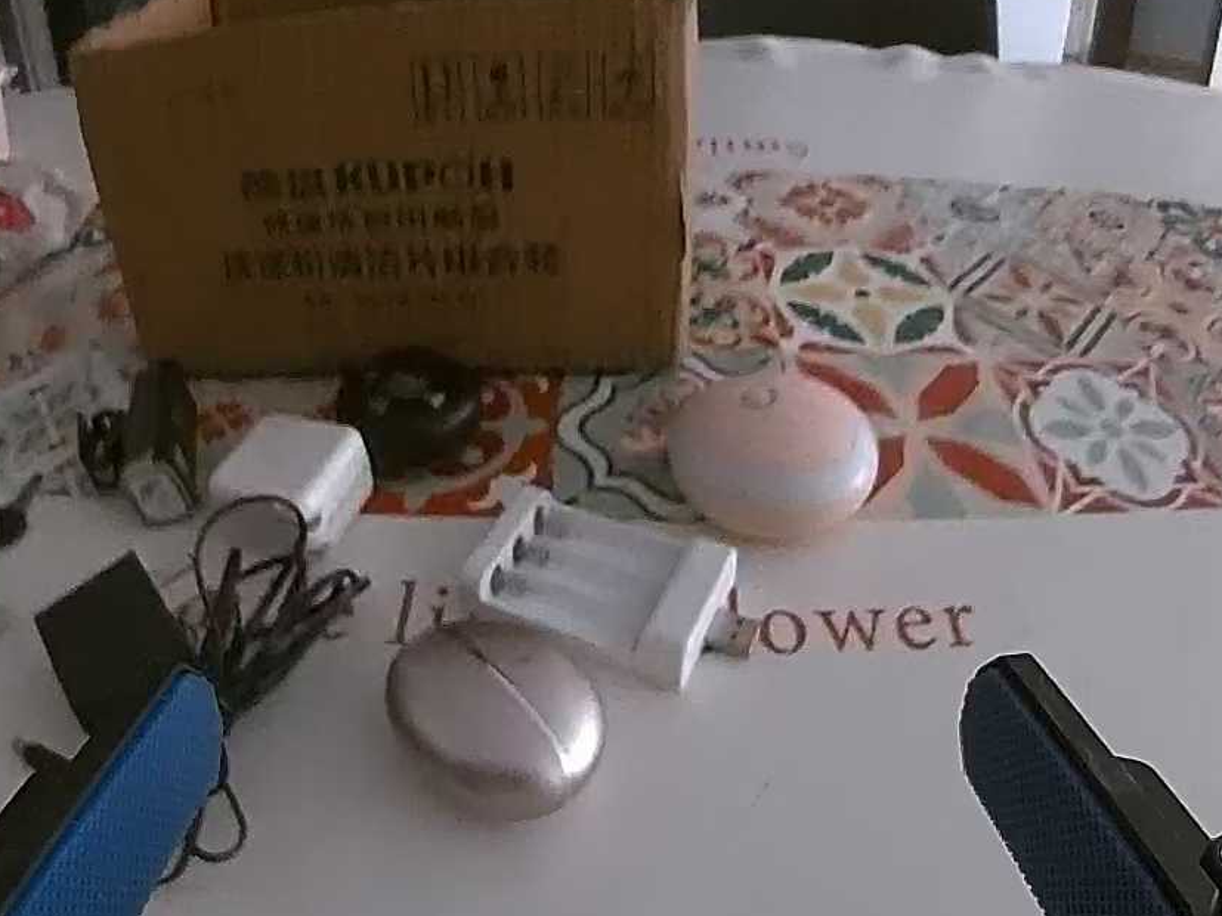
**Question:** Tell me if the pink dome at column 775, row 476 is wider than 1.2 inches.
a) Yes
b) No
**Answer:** a

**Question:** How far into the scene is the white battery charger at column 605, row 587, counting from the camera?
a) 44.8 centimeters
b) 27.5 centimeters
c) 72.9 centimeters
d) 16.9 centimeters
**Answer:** b

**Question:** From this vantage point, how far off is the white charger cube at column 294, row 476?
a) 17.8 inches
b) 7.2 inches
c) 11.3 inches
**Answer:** c

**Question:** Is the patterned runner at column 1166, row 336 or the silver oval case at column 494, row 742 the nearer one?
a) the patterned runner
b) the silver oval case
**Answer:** b

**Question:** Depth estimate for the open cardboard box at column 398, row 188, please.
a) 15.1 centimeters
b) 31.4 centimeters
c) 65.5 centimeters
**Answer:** b

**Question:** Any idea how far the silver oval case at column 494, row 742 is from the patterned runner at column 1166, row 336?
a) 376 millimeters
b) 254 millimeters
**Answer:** a

